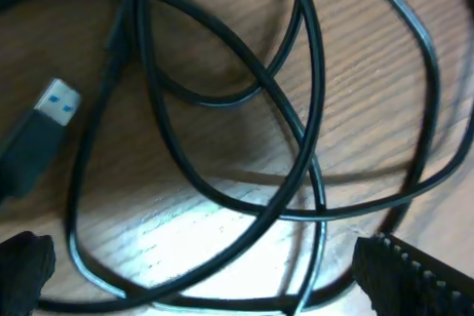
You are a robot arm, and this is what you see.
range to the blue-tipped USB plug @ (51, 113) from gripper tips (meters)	0.067
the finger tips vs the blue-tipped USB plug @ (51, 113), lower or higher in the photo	lower
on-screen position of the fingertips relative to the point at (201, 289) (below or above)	above
